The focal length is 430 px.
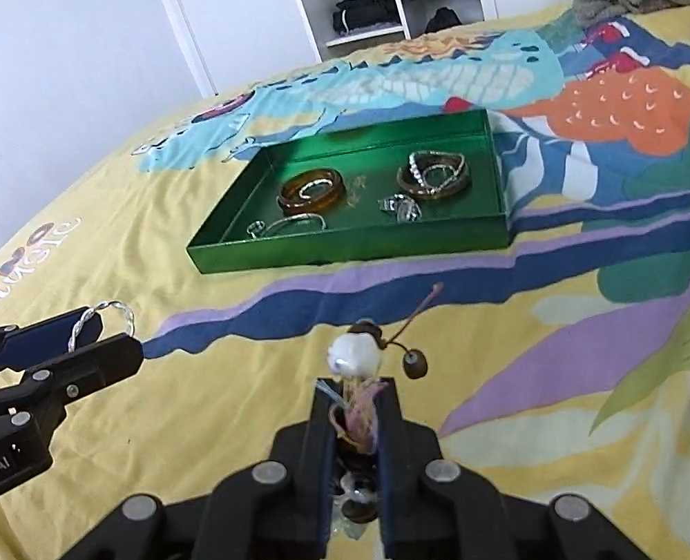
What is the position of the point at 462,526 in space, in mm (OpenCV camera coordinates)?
(19, 41, 60)

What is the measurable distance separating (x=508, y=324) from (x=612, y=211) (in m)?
0.138

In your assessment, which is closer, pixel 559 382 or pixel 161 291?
pixel 559 382

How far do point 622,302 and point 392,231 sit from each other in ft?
0.593

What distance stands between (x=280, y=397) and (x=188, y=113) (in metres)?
1.195

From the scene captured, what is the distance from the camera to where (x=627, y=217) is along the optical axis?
272mm

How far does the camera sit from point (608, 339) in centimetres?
21.3

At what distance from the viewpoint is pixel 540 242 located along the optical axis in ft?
0.959

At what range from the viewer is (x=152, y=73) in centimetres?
214.1

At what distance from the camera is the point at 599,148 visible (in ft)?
1.119

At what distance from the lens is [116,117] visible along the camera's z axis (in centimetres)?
196.0

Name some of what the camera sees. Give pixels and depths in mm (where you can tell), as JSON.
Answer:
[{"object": "green tray", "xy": [361, 246], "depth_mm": 347}, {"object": "hoop", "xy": [112, 310]}, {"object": "beaded bracelet", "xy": [357, 355]}]

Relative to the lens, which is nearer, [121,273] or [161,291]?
[161,291]

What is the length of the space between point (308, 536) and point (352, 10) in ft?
6.260

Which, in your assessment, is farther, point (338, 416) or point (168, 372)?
point (168, 372)

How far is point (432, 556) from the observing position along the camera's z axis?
0.063 m

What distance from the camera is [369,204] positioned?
417mm

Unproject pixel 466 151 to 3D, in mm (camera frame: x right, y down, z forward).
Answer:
(136, -144, 448)
